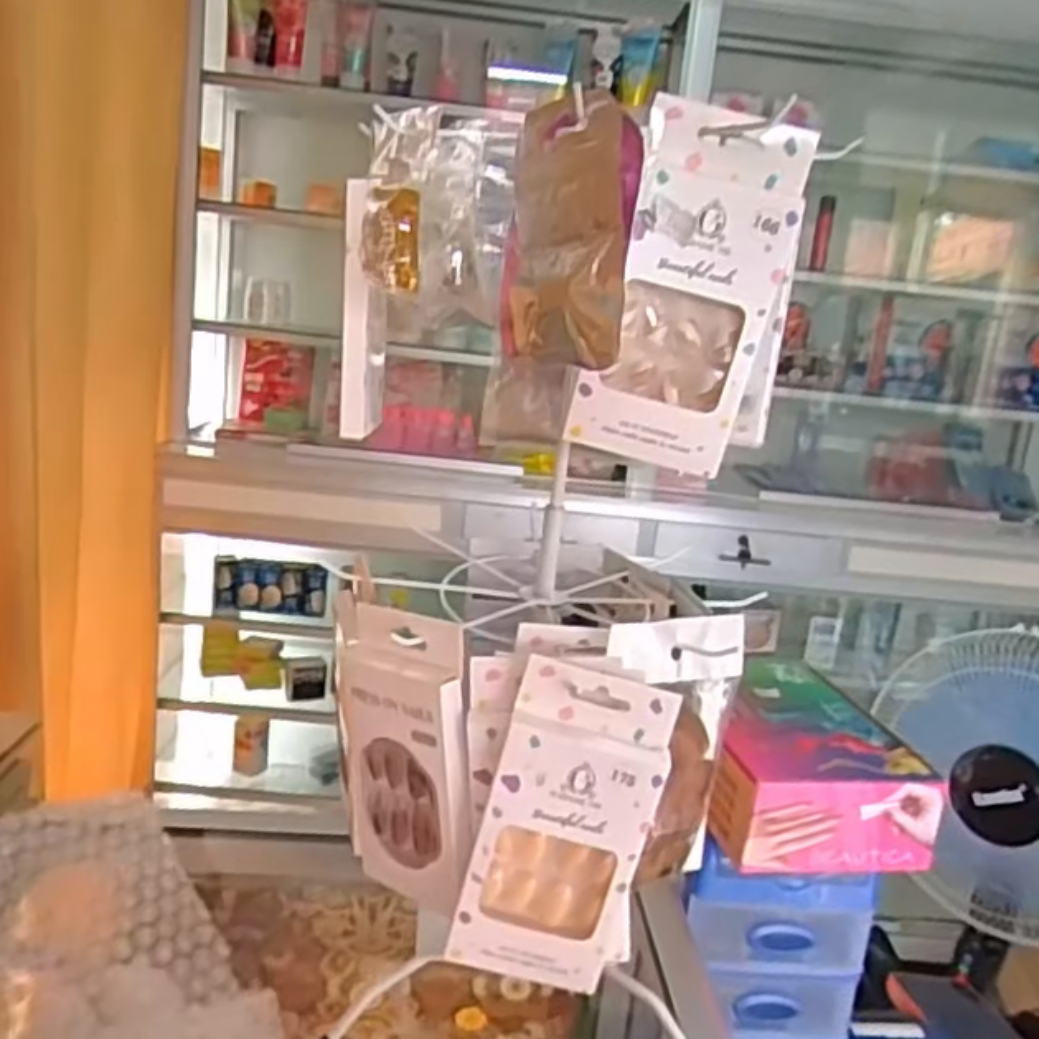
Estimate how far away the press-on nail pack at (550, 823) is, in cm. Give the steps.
Edge pixels: (611, 671), (522, 979)
Physical size: about 13.8 cm
Size in the image = sqrt((611 - 522)^2 + (979 - 671)^2) = 321 px
Focal length: about 990 px
Depth = focal length * physical size / size in the image = 990 * 13.8 / 321 = 42.6 cm
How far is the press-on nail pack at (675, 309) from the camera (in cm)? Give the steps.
Edge pixels: (745, 113), (647, 464)
Physical size: about 14.9 cm
Size in the image = sqrt((745 - 647)^2 + (464 - 113)^2) = 364 px
Depth = focal length * physical size / size in the image = 990 * 14.9 / 364 = 40.5 cm
